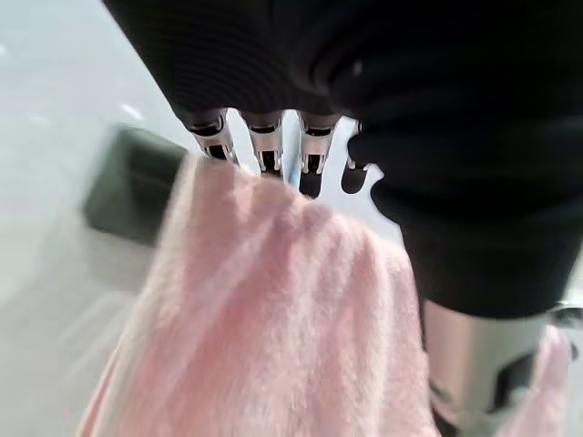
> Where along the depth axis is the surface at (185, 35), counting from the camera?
around 2.5 in
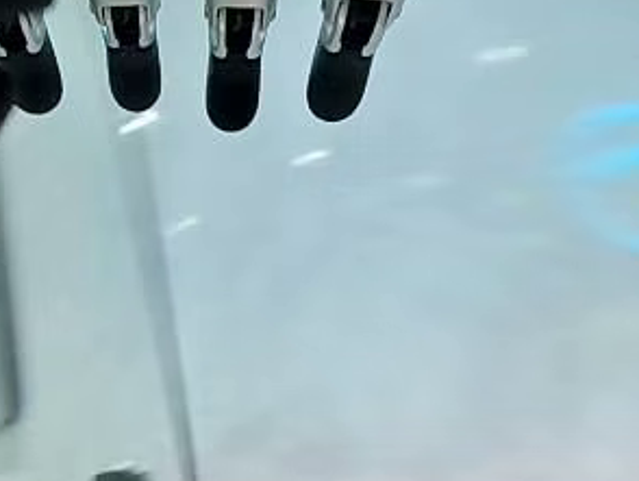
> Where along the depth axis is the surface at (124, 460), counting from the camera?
around 18.6 in
